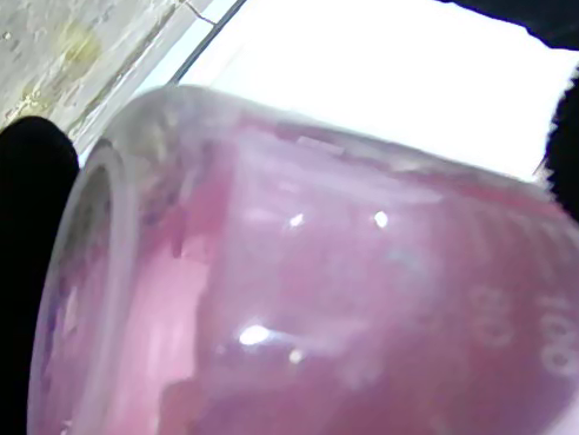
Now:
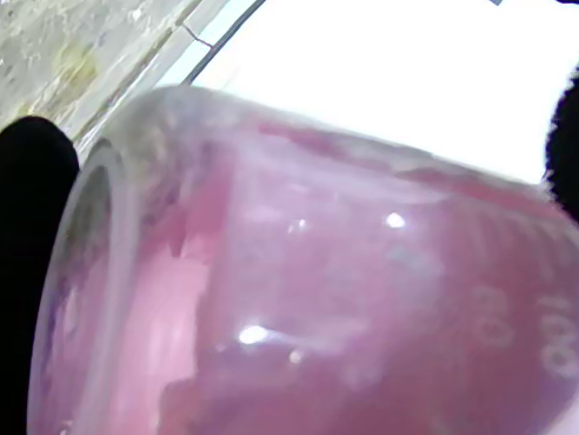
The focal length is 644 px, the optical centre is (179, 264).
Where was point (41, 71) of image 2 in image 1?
[47, 46]
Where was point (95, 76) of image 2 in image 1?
[100, 53]
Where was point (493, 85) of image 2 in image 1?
[498, 60]
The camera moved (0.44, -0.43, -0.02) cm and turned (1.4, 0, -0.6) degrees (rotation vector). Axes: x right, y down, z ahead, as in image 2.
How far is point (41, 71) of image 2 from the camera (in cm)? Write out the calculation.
Match in image 1: (47, 46)
Lens distortion: small
With the camera's turn undone = (47, 46) rotated by (-1.4, 0, 0.6) degrees = (50, 62)
Disparity in x = 50 - 41 = 9 px, too small to triangulate
Estimated depth ~ 32.3 cm
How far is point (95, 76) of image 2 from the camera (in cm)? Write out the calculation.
Match in image 1: (100, 53)
Lens distortion: small
With the camera's turn undone = (100, 53) rotated by (-1.4, 0, 0.6) degrees = (103, 69)
Disparity in x = 103 - 95 = 8 px, too small to triangulate
Estimated depth ~ 41.9 cm
